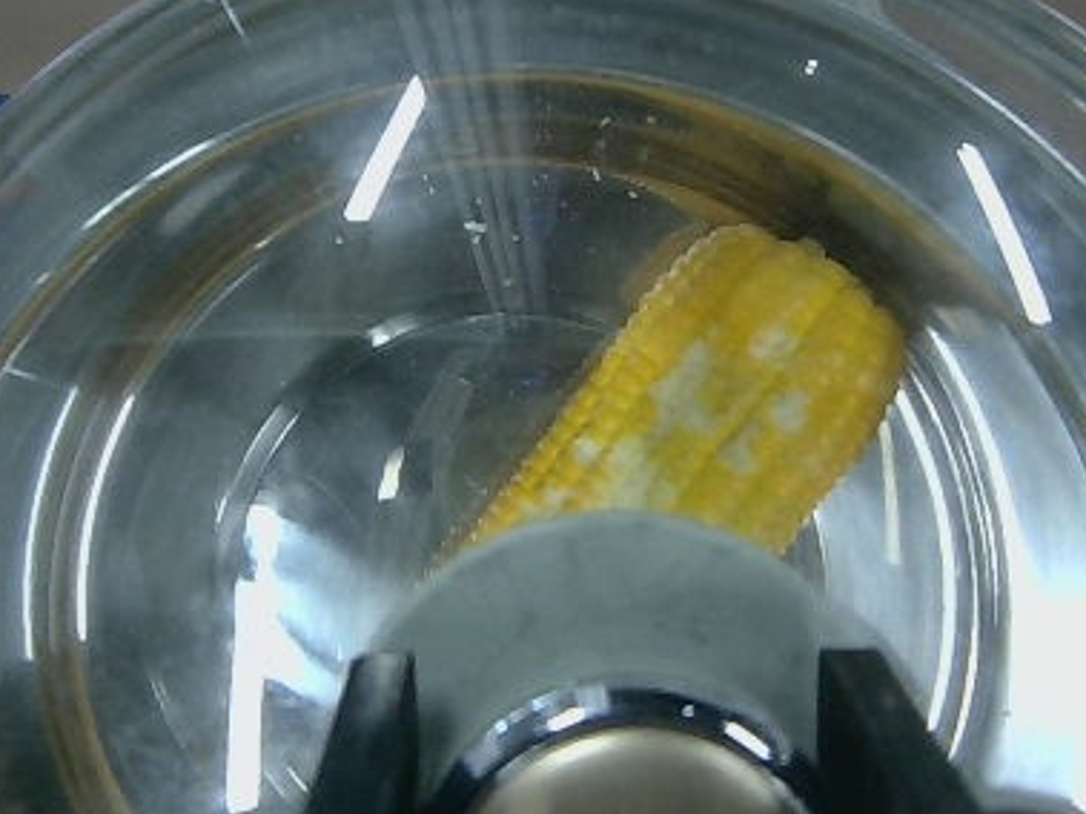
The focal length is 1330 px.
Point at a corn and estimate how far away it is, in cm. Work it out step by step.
Pixel: (749, 379)
Opposite edges: (599, 360), (805, 515)
Apparent span = √((805 - 599)² + (515 - 360)²) = 258 px
Physical span ≈ 4.8 cm
Depth = focal length · physical span / apparent span = 1330 · 4.8 / 258 = 24.7 cm
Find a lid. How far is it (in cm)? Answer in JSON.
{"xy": [176, 388], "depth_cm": 26.2}
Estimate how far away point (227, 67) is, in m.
0.216
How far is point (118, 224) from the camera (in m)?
0.224
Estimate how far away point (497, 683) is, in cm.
15.0
